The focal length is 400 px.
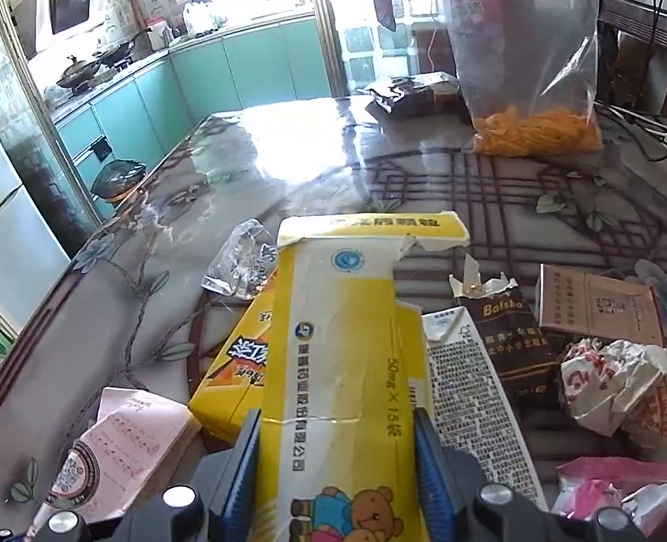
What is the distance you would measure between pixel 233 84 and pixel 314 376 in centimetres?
283.2

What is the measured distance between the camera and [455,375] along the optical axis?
0.167 m

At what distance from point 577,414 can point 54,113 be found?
2490mm

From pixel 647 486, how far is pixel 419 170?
0.355 meters

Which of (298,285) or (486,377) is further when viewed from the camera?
(486,377)

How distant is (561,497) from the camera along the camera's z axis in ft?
0.480

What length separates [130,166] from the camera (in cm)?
187.1

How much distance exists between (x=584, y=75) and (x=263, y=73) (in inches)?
97.18

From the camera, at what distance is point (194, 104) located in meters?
2.654

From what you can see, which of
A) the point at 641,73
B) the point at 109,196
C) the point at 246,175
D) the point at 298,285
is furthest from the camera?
the point at 109,196

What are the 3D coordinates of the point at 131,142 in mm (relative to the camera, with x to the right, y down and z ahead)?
(-1218, -813, 2157)

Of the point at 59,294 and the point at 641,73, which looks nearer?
the point at 59,294

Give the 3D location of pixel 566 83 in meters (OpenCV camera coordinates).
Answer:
(0.258, -0.221, 0.366)

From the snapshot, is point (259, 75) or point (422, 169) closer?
point (422, 169)

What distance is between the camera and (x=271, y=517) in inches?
3.48

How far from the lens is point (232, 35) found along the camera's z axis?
7.450 ft

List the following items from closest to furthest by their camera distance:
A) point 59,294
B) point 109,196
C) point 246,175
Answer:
1. point 59,294
2. point 246,175
3. point 109,196

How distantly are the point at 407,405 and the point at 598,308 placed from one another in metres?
0.181

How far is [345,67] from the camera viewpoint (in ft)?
3.484

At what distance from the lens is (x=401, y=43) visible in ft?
3.218

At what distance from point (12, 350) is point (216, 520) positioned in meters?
0.414

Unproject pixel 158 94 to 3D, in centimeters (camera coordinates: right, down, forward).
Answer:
(-115.3, -120.6, 233.4)

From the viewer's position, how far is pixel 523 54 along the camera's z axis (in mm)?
362
